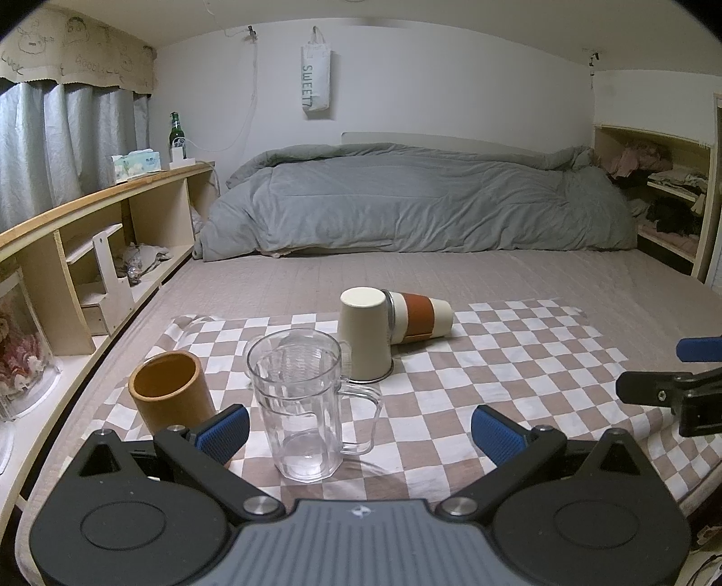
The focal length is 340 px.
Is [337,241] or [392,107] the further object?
[392,107]

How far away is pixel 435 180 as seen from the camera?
1.18 m

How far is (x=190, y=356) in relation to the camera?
27.4 cm

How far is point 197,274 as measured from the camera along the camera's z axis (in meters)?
0.91

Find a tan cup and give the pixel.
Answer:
[169, 392]

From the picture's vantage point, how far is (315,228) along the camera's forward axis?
103.9cm

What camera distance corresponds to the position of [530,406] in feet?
1.24

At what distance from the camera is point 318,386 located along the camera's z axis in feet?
0.81

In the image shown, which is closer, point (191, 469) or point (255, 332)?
point (191, 469)

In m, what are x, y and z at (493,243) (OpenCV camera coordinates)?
(0.482, -0.313, 1.144)

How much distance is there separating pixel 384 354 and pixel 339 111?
124.2 cm

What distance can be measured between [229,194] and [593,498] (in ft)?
3.98

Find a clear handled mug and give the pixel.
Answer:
(303, 406)

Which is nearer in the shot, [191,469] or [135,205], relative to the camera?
[191,469]

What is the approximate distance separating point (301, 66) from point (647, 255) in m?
1.78

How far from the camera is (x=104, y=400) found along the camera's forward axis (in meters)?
0.42

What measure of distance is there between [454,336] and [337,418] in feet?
0.98

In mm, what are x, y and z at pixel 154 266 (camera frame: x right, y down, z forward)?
(-629, -190, 873)

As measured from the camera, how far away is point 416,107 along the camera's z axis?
4.053ft

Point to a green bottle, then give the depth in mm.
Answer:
[175, 131], 1089 mm
